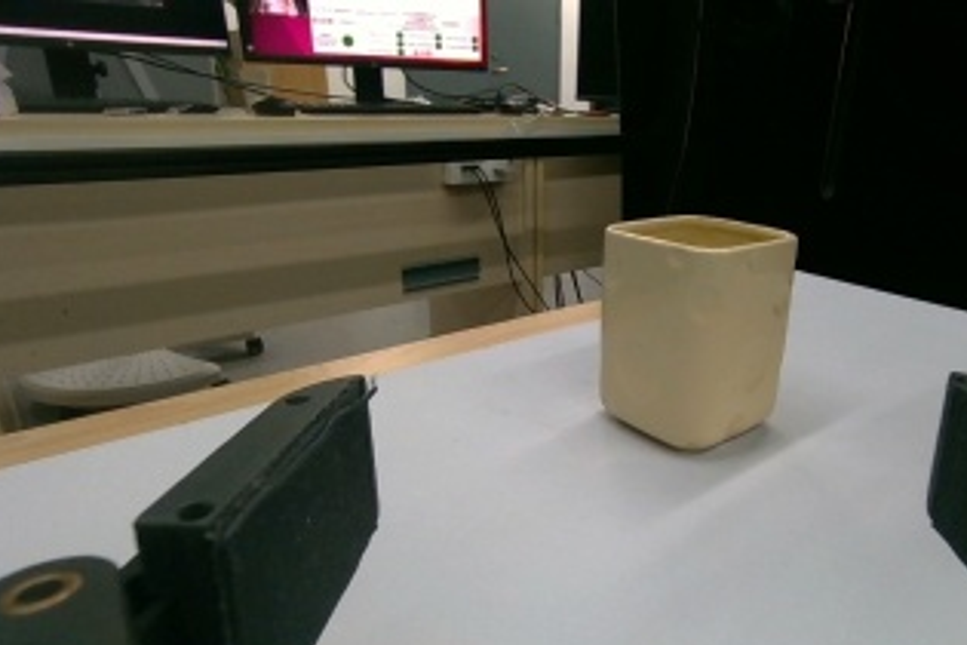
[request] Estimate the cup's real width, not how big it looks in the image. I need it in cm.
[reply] 9.6 centimeters
